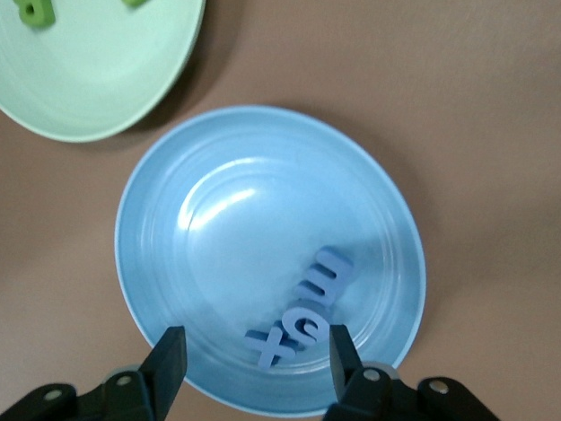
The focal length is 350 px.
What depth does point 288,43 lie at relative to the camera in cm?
20.4

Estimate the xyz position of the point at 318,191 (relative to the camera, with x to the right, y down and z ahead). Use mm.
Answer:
(23, -11, 210)

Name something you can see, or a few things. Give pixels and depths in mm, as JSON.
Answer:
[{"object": "blue letters", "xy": [301, 316], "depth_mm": 222}]

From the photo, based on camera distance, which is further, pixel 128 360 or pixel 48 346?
pixel 48 346

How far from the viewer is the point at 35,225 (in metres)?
0.29

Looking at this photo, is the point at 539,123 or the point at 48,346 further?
the point at 48,346

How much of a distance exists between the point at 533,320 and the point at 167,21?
0.924 feet

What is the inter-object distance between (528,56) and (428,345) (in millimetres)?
171

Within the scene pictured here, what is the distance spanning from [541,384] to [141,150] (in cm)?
29.5

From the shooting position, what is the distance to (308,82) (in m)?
0.20

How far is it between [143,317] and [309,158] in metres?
0.16

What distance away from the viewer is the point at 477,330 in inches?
8.16

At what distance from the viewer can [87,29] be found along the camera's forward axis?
0.23m

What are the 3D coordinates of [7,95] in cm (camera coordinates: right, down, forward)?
(-19.0, -8.0, 23.9)

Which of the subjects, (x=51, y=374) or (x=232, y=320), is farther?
(x=51, y=374)

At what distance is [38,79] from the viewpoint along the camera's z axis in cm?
24.2

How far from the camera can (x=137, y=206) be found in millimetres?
230

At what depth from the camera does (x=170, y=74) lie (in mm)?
199
